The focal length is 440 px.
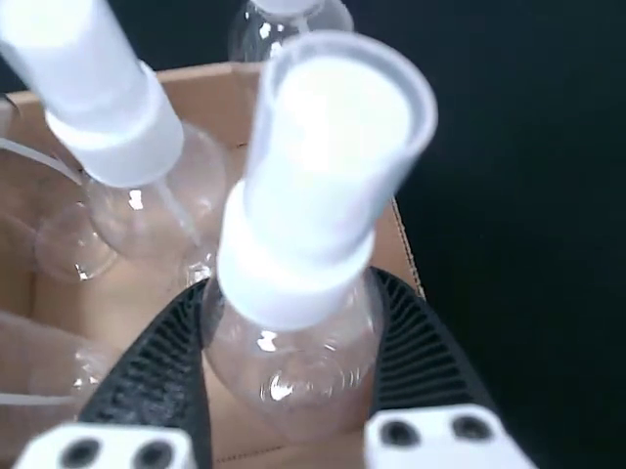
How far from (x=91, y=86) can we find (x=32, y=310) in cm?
15.1

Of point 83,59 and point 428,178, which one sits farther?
point 428,178

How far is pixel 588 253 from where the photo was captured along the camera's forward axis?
0.195m

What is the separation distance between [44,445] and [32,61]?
0.200 feet

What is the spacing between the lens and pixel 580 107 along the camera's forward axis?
0.221m

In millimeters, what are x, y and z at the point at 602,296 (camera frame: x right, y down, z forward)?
(125, 28, 189)

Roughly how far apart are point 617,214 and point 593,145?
3.6cm

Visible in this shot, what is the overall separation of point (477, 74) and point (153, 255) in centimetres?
18.8

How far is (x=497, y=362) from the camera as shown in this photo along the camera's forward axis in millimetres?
179

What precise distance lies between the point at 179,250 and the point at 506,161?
159mm

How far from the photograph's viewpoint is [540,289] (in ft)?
0.620

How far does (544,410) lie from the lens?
173 millimetres

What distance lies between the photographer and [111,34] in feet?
0.232

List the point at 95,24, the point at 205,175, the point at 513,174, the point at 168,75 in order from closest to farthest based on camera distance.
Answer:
the point at 95,24, the point at 205,175, the point at 168,75, the point at 513,174

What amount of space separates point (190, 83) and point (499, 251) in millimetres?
147

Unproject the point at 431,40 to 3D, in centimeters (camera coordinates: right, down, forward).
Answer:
(6.6, -10.1, 23.7)

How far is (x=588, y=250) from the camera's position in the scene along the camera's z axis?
19.5 centimetres

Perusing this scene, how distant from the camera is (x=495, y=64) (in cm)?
23.0

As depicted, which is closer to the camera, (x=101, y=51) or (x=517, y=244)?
(x=101, y=51)

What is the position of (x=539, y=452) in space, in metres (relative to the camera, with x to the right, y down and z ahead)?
(0.087, 0.084, 0.167)

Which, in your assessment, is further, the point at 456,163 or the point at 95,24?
the point at 456,163

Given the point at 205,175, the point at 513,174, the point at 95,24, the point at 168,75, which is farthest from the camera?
the point at 513,174

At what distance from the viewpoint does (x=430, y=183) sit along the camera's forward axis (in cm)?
20.7
